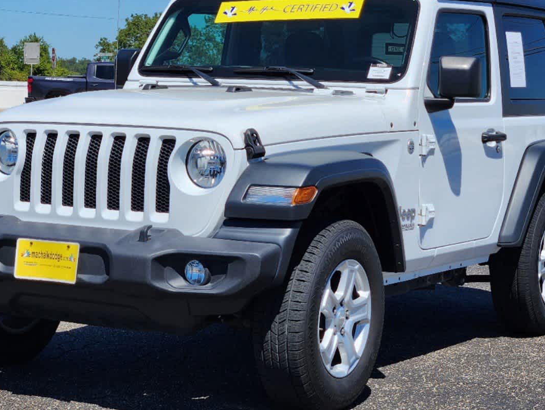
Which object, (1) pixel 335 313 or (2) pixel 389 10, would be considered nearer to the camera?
(1) pixel 335 313

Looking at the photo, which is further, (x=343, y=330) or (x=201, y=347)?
(x=201, y=347)

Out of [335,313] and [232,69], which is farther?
[232,69]

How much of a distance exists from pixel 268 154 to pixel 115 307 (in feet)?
2.96

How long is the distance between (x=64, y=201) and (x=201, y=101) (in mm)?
770

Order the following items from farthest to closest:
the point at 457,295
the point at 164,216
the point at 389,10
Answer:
the point at 457,295 > the point at 389,10 > the point at 164,216

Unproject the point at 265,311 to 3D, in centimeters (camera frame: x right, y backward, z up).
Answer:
(-3, -444, -44)

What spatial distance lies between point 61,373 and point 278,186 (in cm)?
183

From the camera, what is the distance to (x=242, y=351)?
19.7 ft

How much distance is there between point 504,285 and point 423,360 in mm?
830

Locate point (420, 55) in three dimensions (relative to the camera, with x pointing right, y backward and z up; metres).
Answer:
(0.76, -5.47, 0.76)

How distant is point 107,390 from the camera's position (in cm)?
509

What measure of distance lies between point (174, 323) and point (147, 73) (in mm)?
2085

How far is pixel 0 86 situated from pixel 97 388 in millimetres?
45843

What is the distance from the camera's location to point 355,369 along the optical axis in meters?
4.83

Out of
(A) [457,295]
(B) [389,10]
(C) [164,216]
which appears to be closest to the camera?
(C) [164,216]

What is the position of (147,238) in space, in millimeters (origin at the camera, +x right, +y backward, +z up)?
(-507, -4308, -134)

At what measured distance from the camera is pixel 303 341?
440 centimetres

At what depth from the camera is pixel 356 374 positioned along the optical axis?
15.8ft

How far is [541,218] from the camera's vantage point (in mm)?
6454

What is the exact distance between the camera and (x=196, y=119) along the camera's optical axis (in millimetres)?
4419

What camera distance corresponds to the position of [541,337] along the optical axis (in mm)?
6610

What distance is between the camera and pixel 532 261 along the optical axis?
20.9 ft
